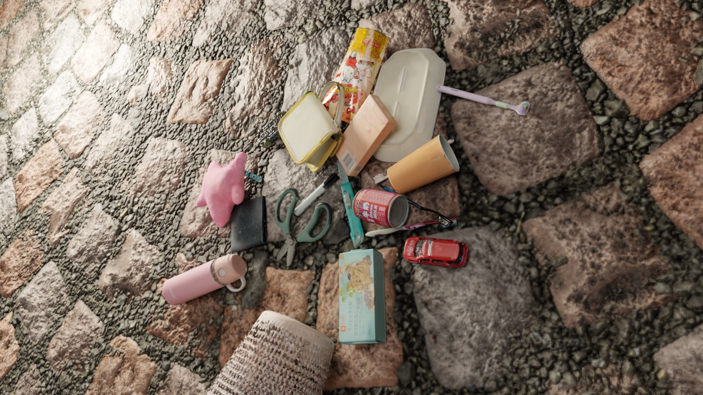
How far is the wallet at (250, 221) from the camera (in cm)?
116.5
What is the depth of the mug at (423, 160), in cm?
96.7
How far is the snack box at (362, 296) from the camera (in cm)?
95.1
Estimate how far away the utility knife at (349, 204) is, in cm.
105.5
